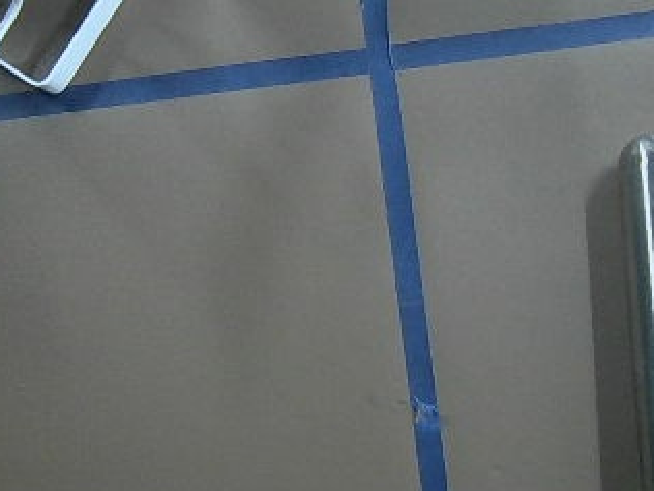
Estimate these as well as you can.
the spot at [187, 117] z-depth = 37 centimeters
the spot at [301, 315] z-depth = 36 centimeters
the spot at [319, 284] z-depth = 36 centimeters
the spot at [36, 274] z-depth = 38 centimeters
